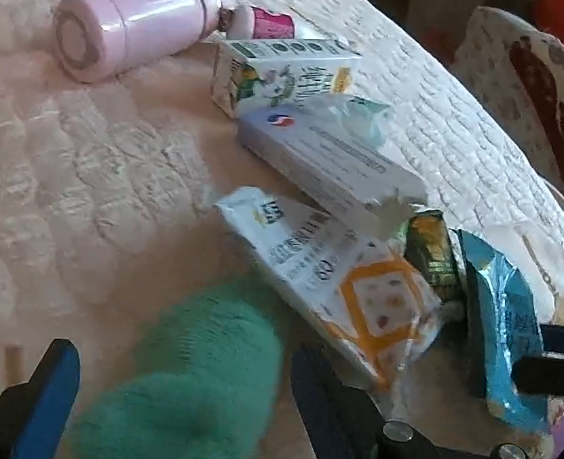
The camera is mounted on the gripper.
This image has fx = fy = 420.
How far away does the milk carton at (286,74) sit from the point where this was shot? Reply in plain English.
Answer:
From where the picture was taken, the milk carton at (286,74) is about 279 millimetres away.
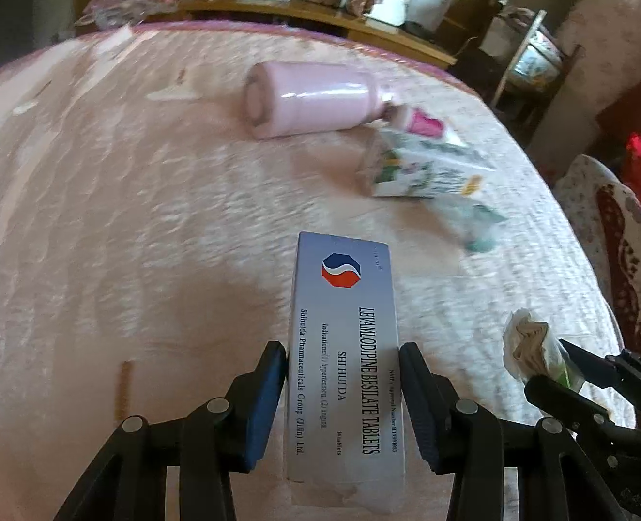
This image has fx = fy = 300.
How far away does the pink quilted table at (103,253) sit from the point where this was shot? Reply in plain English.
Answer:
From where the picture was taken, the pink quilted table at (103,253) is about 154 millimetres away.
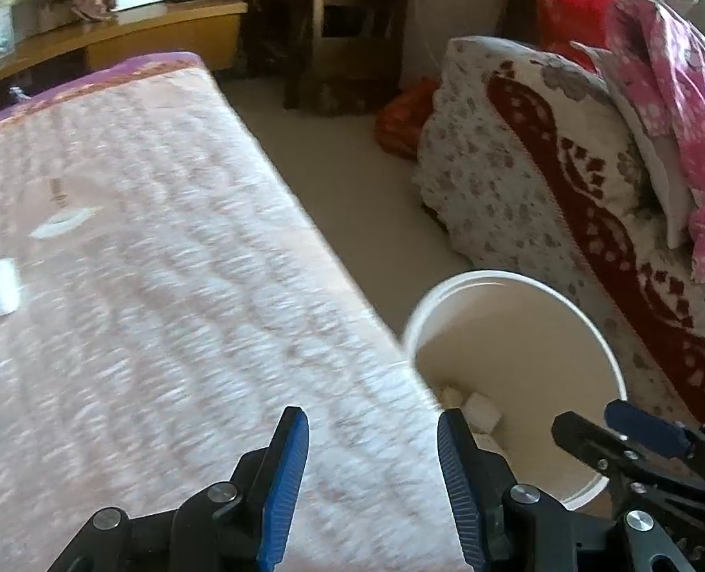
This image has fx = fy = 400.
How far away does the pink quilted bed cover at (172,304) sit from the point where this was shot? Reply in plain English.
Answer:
From where the picture was taken, the pink quilted bed cover at (172,304) is about 237 millimetres away.
